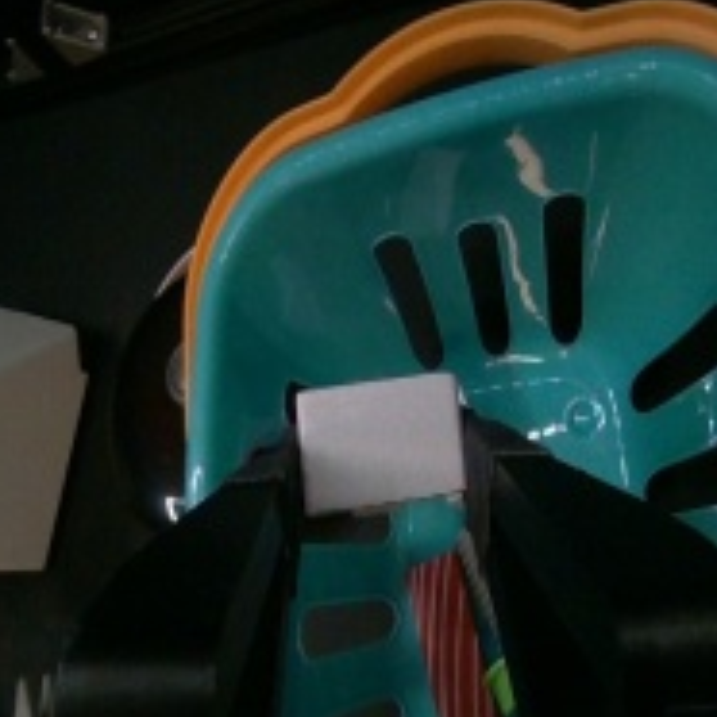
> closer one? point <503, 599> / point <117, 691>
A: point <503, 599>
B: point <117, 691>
B
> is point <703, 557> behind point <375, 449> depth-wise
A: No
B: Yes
A
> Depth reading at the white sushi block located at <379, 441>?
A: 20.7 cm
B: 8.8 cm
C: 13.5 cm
C
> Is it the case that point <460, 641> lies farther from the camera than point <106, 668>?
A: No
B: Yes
B
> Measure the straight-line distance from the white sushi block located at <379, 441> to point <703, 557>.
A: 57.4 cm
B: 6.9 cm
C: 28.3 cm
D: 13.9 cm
B
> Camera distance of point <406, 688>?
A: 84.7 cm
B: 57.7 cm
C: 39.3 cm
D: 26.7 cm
D
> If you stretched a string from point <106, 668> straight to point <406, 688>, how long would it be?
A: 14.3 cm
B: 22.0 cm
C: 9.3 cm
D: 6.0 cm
B
